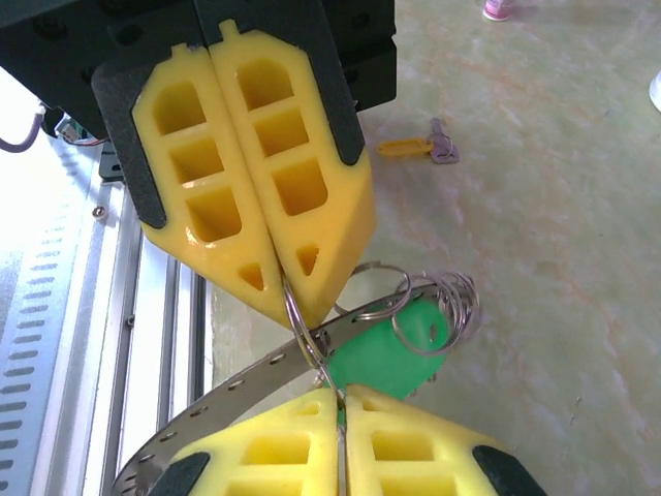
What's the approach distance from the fingertips to the yellow key at (405, 148), in metres? -> approximately 0.277 metres
Gripper-frame vertical error to the yellow key at (405, 148), in metres? -> up 0.006 metres
Does the yellow key at (405, 148) appear on the right-hand side relative to the gripper? Return a boolean. -> true
